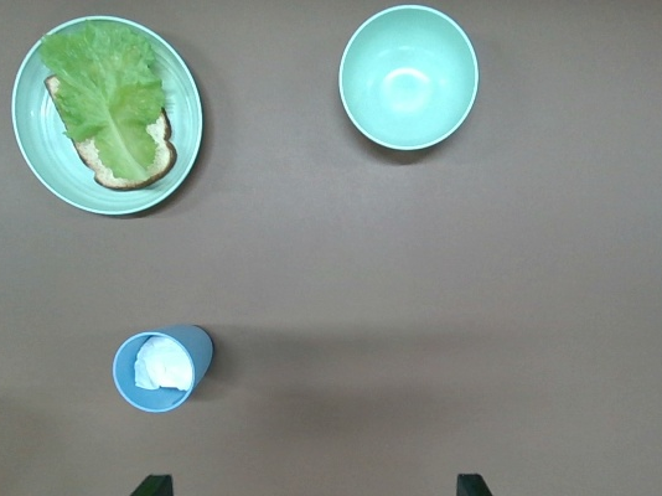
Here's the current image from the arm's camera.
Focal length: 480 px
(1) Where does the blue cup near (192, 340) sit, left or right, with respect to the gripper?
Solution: Left.
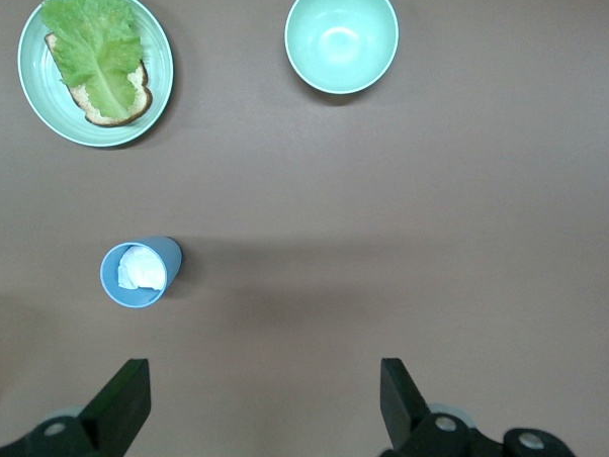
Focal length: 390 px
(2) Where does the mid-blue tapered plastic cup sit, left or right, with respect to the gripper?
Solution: Left.
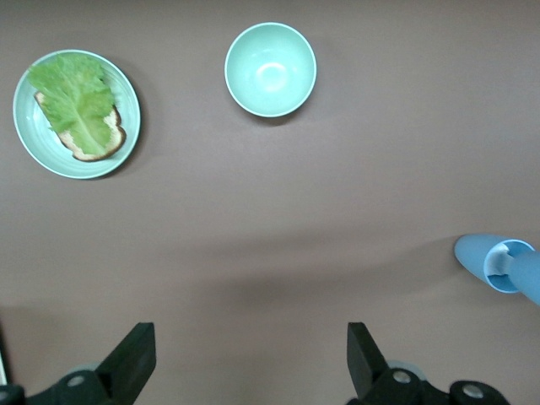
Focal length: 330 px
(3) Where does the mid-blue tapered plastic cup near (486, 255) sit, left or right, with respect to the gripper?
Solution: Right.
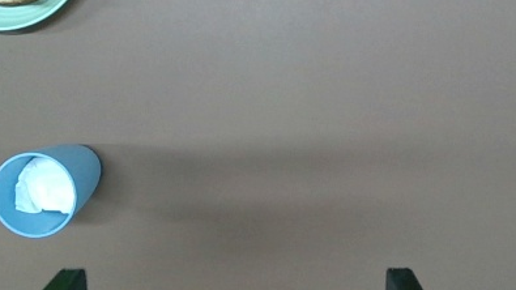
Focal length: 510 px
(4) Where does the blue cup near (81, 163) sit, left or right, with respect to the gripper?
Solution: Left.
